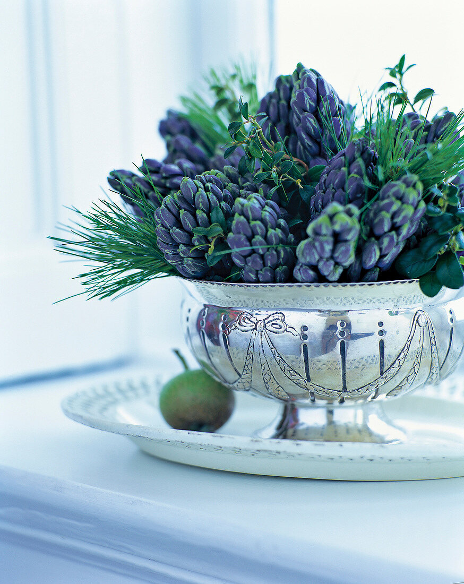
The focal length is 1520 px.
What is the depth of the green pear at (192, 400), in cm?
97.3
